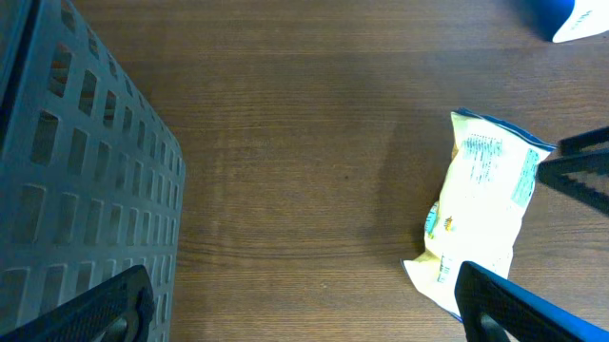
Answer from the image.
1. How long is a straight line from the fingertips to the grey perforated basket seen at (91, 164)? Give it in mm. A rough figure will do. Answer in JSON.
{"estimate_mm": 158}
